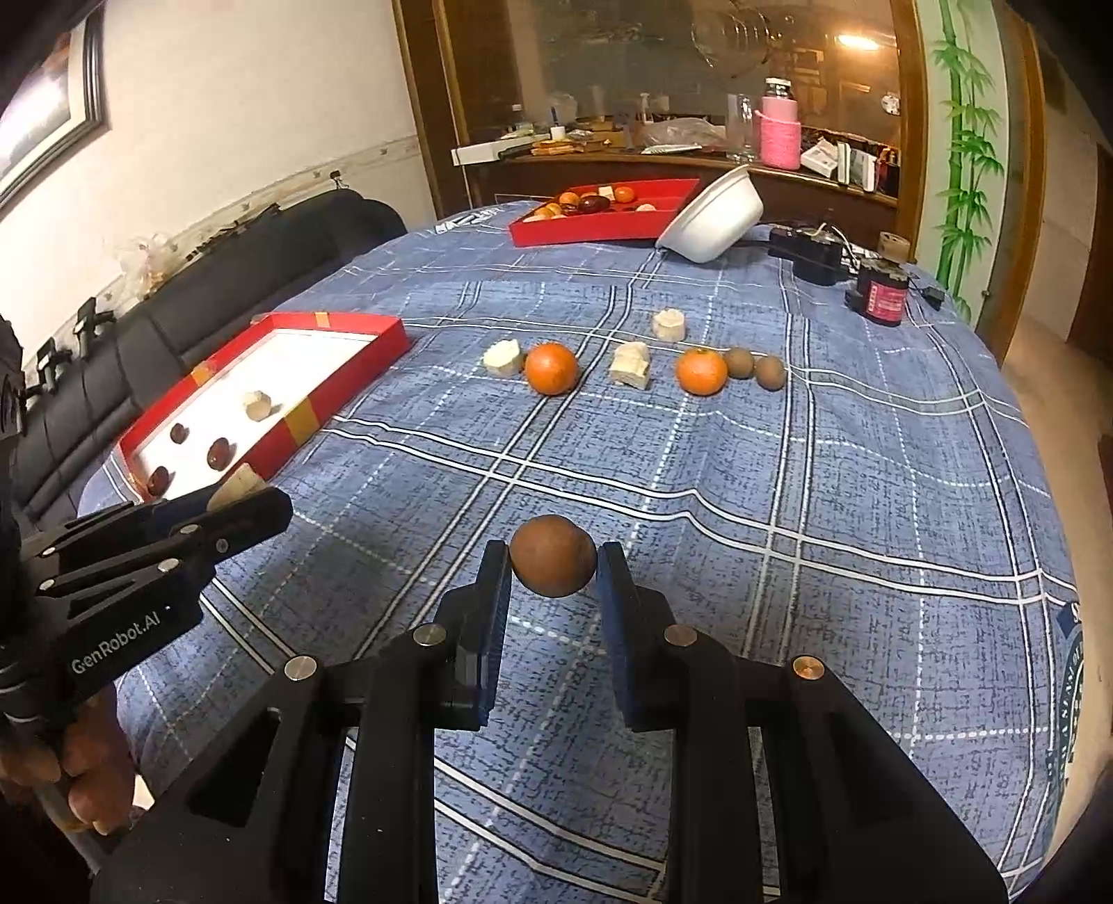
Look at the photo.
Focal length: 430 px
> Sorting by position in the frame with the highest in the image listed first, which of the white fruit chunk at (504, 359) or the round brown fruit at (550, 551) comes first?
the white fruit chunk
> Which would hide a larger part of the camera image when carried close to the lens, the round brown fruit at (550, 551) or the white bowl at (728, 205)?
the white bowl
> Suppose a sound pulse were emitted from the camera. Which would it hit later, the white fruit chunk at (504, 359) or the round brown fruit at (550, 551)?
the white fruit chunk
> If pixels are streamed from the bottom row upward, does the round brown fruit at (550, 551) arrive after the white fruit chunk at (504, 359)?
no
